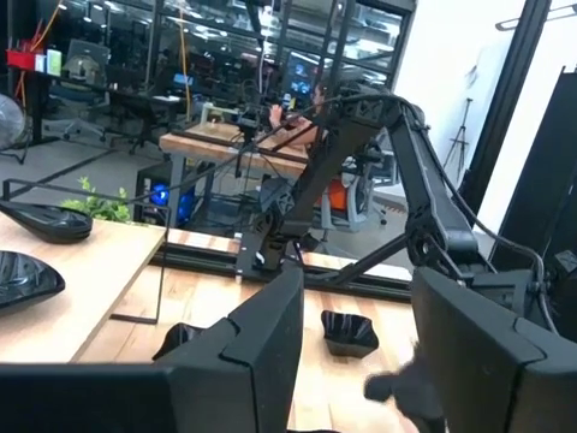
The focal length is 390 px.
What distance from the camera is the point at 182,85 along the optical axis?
3.899 metres

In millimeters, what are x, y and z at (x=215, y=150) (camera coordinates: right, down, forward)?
(-345, -316, 1924)

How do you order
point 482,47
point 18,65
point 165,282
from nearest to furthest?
point 165,282, point 18,65, point 482,47

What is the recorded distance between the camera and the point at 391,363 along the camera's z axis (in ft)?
1.937

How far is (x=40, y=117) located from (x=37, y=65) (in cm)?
46.4

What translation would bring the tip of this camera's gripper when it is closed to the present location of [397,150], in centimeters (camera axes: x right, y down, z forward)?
(12.1, -10.5, 38.6)

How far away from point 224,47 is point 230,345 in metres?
4.266

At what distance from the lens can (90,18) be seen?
3.857 meters

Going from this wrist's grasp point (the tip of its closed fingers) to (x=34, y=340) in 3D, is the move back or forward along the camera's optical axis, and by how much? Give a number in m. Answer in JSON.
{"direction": "forward", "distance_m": 0.197}

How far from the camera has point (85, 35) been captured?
3.890 m

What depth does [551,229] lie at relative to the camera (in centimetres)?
239.4

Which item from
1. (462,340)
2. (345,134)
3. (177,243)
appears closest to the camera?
(462,340)

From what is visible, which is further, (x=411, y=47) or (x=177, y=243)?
(x=411, y=47)

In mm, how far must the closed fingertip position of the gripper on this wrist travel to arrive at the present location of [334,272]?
685

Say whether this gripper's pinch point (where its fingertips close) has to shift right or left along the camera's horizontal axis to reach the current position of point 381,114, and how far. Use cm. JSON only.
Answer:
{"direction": "right", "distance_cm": 10.5}

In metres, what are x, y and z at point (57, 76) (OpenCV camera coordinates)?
(-2.127, -1.295, 3.798)

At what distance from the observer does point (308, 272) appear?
0.786m

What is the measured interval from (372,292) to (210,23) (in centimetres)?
384.1

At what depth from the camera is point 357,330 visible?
0.599 metres

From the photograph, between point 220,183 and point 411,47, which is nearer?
point 220,183

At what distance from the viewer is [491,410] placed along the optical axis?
0.207ft

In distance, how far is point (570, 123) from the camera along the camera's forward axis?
2414 mm

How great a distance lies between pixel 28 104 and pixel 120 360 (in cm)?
416.6

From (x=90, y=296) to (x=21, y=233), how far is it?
0.494 feet

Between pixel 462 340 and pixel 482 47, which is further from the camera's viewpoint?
pixel 482 47

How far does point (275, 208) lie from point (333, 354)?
0.280m

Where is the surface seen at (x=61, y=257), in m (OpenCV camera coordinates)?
(-0.233, 0.043, 0.424)
